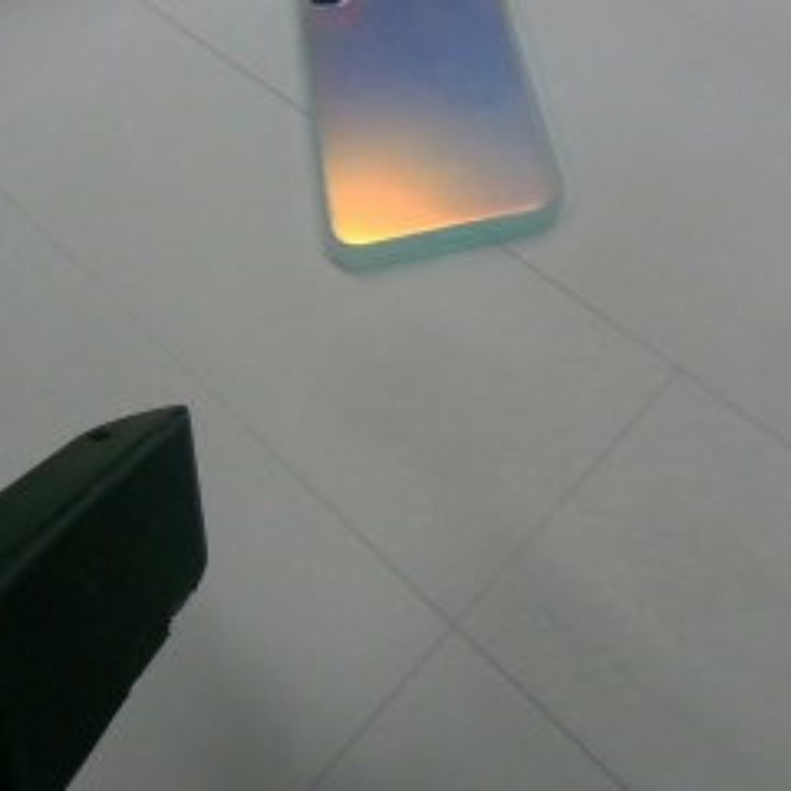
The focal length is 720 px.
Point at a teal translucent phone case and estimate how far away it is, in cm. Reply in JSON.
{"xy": [443, 182], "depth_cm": 23.2}
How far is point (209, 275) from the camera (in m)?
0.229
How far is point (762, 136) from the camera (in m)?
0.232
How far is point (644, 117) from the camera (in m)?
0.240
